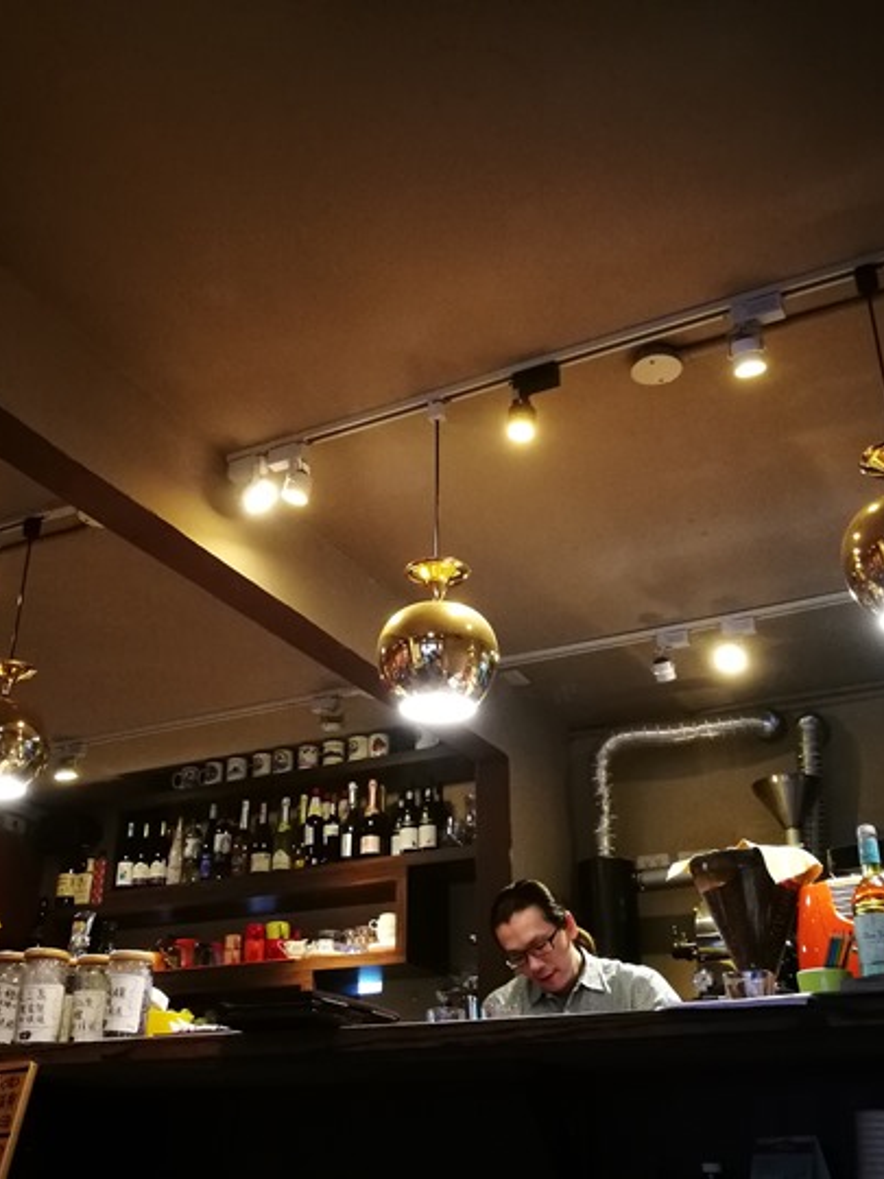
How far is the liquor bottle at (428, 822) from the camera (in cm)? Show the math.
Opposite edges: (428, 787), (428, 850)
True size ≈ 24.6 cm
Apparent size = 850 − 787 = 63 px
Focal length ≈ 1220 px
Depth = focal length × true size ÷ apparent size = 1220 × 24.6 ÷ 63 = 476.4 cm
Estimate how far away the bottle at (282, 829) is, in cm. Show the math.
Opposite edges: (288, 797), (281, 870)
True size ≈ 31.0 cm
Apparent size = √((288 − 281)² + (870 − 797)²) = 73 px
Depth = focal length × true size ÷ apparent size = 1220 × 31.0 ÷ 73 = 518.1 cm
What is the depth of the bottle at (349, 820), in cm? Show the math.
Opposite edges: (351, 781), (348, 859)
True size ≈ 30.5 cm
Apparent size = √((351 − 348)² + (859 − 781)²) = 78 px
Depth = focal length × true size ÷ apparent size = 1220 × 30.5 ÷ 78 = 477.1 cm
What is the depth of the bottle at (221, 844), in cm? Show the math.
Opposite edges: (223, 817), (221, 877)
True size ≈ 24.6 cm
Apparent size = √((223 − 221)² + (877 − 817)²) = 60 px
Depth = focal length × true size ÷ apparent size = 1220 × 24.6 ÷ 60 = 500.2 cm
